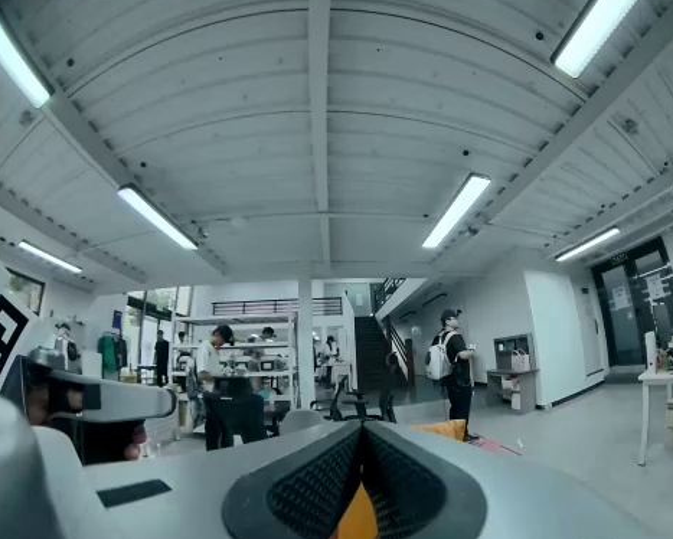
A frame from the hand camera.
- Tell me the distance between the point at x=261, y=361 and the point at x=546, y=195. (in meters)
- 4.50 meters
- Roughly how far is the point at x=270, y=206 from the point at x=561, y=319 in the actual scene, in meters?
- 4.98 meters
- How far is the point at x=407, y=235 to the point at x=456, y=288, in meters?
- 2.77 meters
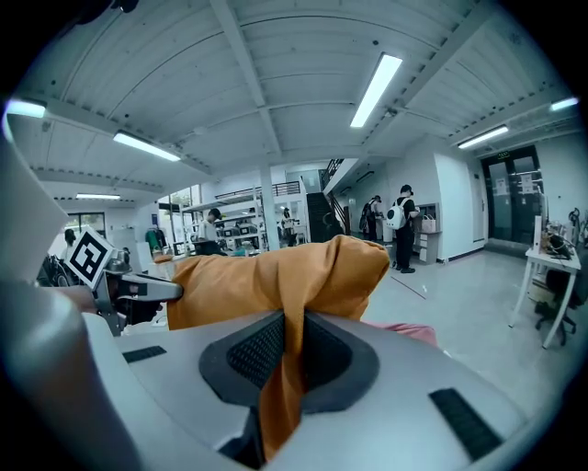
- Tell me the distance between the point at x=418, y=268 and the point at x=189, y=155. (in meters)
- 5.33 meters
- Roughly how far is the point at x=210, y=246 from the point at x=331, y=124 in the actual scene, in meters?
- 2.75 meters
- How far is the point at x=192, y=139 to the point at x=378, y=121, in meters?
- 3.37 meters
